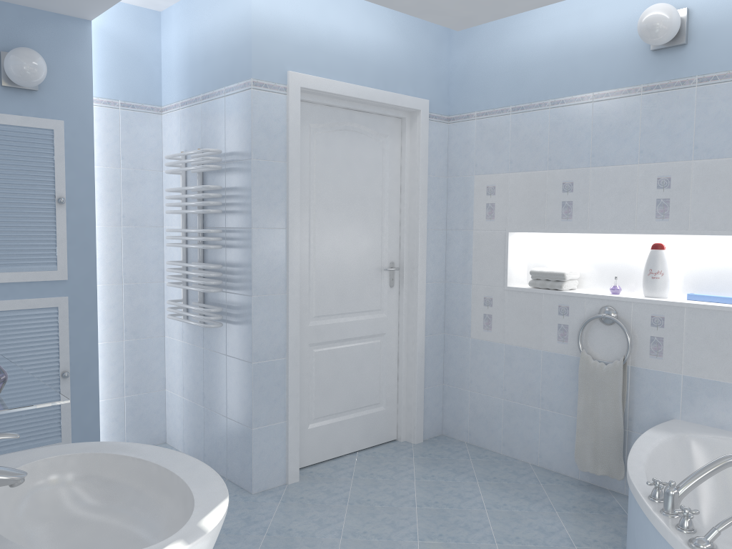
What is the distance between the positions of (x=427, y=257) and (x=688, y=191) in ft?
5.00

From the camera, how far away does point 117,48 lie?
3584 mm

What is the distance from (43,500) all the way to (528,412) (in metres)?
2.82

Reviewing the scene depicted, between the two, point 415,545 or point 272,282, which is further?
point 272,282

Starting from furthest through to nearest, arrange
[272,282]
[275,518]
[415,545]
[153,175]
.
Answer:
[153,175] → [272,282] → [275,518] → [415,545]

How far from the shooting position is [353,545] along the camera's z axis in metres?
2.68

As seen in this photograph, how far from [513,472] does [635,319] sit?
1076mm

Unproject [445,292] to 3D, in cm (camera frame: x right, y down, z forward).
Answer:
(51, 11, 407)

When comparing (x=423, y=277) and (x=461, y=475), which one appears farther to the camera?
(x=423, y=277)

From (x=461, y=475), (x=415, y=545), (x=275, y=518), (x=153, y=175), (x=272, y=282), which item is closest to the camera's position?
(x=415, y=545)

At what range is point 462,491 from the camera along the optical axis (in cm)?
325

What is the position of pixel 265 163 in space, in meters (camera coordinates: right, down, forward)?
(-0.49, -0.55, 3.11)

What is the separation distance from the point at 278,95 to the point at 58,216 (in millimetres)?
1281

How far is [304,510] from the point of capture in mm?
3006

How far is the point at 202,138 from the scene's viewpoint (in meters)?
3.42

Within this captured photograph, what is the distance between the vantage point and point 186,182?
3576 mm

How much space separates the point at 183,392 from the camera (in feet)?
12.2

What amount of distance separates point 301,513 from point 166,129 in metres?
2.30

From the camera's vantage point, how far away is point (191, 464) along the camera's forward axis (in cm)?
133

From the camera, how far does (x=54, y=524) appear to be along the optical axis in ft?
4.29

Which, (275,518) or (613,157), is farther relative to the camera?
(613,157)

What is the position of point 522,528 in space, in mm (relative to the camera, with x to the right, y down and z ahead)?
(705, 1142, 2850)

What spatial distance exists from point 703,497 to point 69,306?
3.15 meters
